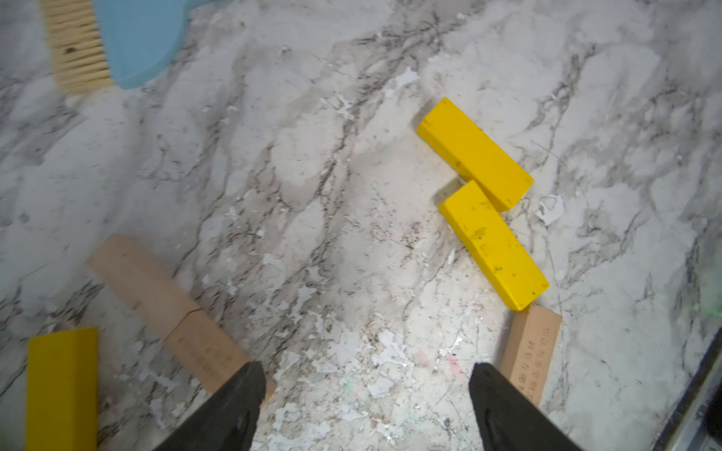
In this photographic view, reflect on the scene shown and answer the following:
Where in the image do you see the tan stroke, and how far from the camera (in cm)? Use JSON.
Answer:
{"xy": [169, 309], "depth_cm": 17.2}

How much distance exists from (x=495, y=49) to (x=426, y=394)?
270 millimetres

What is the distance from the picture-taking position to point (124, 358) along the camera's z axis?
6.97 inches

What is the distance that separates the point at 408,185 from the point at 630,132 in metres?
0.199

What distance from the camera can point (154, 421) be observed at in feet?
0.568

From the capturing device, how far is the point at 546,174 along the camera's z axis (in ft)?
0.685

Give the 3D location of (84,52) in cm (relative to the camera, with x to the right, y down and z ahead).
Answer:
(-21.4, -12.7, 19.3)

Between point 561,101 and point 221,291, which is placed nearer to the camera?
point 221,291

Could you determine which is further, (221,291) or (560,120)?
(560,120)

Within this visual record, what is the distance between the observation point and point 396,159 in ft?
0.669

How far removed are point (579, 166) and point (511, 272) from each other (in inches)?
4.36

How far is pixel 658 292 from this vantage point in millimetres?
200

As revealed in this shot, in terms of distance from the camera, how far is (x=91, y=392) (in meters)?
0.170

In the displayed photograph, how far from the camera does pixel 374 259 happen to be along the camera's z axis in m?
0.194

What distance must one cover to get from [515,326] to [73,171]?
34.9cm

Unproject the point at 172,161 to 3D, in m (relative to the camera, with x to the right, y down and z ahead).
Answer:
(-0.149, -0.050, 0.195)

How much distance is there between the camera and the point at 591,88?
22.0 cm

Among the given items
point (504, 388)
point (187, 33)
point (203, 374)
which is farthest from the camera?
point (187, 33)
